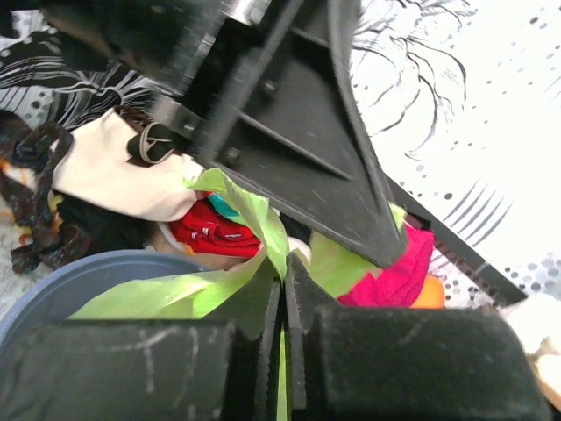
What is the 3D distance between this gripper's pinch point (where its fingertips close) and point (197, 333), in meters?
0.12

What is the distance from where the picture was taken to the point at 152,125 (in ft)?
2.27

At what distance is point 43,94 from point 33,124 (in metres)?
0.07

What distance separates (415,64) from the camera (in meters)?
0.71

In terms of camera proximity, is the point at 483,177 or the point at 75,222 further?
the point at 483,177

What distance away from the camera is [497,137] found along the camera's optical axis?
24.96 inches

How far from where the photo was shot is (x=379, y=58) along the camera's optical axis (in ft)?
2.46

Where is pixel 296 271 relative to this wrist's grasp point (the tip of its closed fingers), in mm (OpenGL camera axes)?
(5, -1, 35)

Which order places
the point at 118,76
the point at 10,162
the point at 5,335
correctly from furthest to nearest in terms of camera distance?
1. the point at 118,76
2. the point at 10,162
3. the point at 5,335

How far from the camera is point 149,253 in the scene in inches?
12.09

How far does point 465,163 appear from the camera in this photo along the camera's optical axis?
663mm

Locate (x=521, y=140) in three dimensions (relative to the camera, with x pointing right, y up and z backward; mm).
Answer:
(437, 136, -615)

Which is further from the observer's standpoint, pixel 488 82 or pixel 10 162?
pixel 488 82

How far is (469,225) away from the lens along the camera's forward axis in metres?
0.66

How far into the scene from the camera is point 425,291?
612 mm

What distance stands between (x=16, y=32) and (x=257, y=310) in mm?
696

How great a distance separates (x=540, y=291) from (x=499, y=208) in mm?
162

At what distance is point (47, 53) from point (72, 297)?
54.8cm

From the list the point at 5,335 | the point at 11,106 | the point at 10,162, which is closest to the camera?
the point at 5,335

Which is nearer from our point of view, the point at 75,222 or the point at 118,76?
the point at 75,222

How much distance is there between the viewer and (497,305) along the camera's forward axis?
2.060 ft

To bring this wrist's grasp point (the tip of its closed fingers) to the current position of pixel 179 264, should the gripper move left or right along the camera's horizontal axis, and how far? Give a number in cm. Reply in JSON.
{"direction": "left", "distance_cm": 9.7}

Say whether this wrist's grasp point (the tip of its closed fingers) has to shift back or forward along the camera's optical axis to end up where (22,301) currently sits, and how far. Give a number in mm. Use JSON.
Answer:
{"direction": "forward", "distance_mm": 49}

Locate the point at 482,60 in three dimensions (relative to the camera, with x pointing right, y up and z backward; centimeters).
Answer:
(38.5, 29.8, -64.6)

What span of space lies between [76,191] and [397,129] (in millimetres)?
651

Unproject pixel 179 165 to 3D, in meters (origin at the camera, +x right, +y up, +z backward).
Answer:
(-0.217, 0.106, -0.720)

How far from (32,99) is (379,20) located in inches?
28.46
